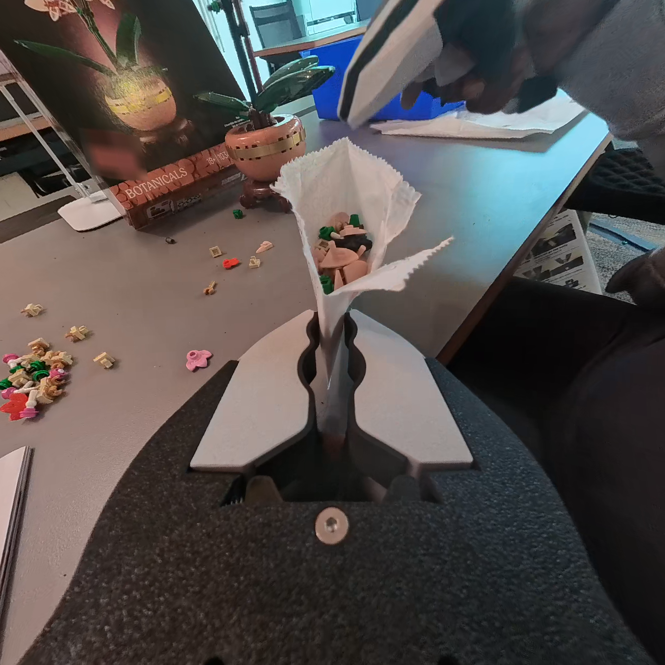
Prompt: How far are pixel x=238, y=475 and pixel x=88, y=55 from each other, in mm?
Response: It comes to 412 millimeters.

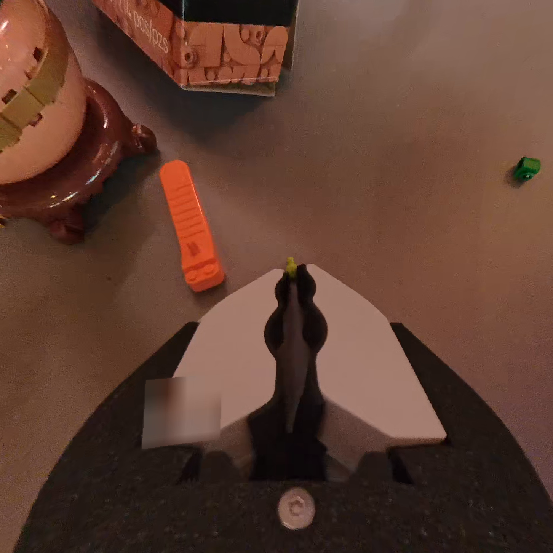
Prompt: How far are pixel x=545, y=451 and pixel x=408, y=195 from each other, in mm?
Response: It comes to 124 millimeters.

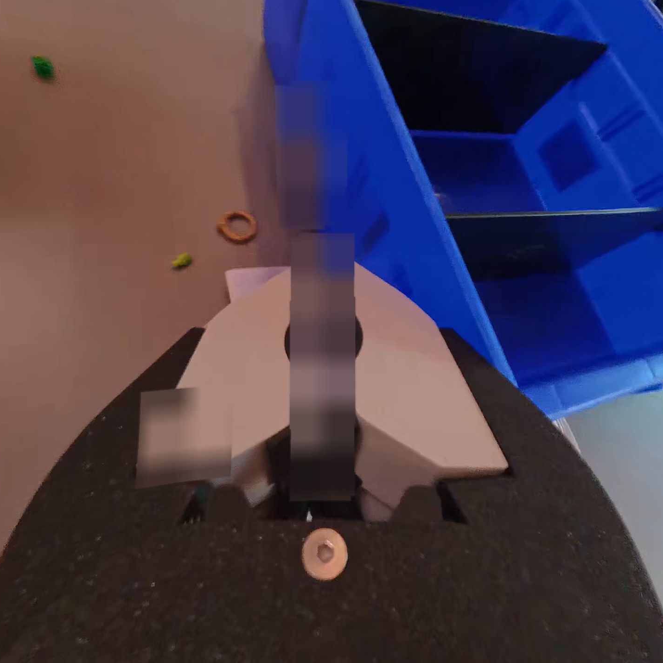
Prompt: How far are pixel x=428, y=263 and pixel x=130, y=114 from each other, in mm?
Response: It comes to 193 millimeters.

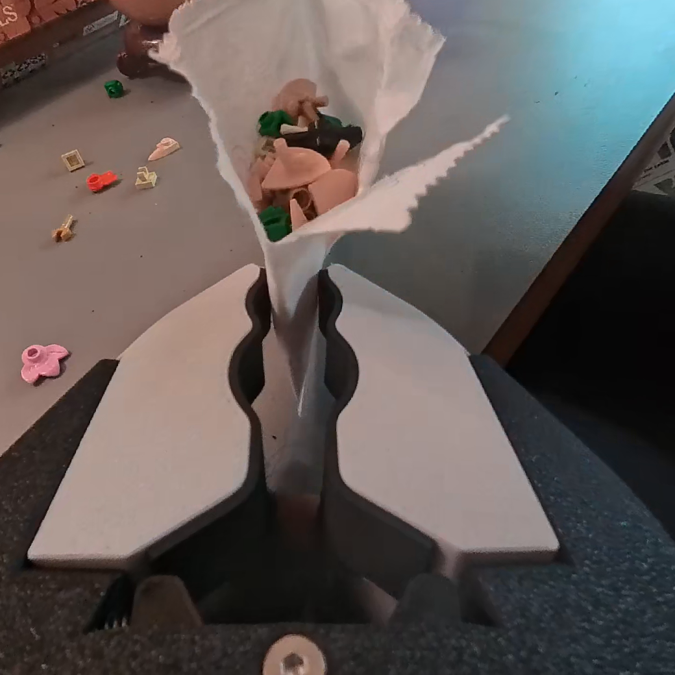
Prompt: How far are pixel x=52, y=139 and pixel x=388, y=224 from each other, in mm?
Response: It comes to 266 millimeters.

